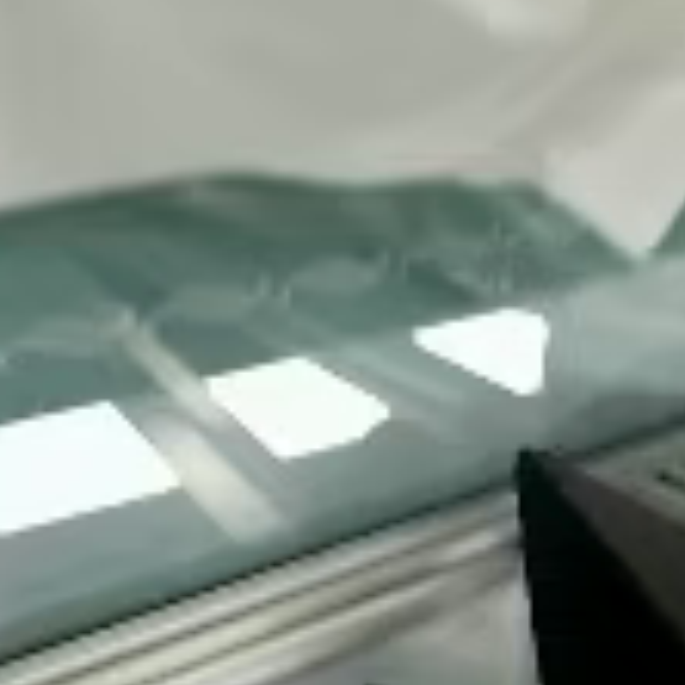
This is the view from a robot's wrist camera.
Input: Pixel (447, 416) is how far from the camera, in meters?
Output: approx. 0.381 m
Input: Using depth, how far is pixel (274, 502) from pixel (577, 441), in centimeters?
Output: approx. 10.2 cm
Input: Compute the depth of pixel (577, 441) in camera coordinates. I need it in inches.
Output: approx. 16.3 in
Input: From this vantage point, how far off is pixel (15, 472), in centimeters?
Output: approx. 30.7 cm
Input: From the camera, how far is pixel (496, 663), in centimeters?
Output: approx. 42.0 cm
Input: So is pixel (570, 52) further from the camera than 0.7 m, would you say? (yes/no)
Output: no
